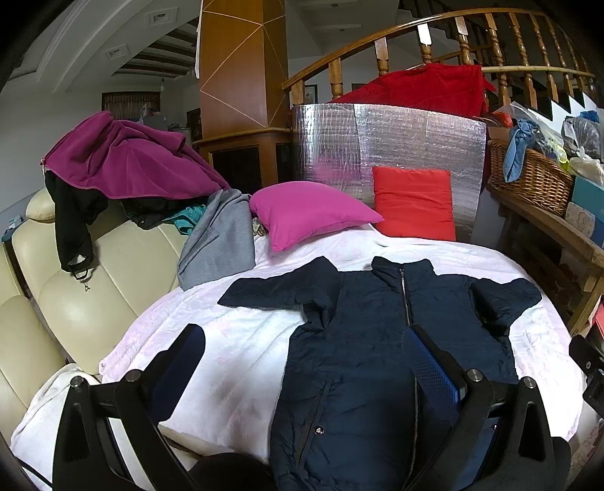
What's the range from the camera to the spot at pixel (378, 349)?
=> 389 mm
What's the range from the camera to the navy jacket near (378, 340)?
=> 412 mm
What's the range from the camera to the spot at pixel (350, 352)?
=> 389 mm
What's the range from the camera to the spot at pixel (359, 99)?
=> 892 mm
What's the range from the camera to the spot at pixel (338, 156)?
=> 1064 mm
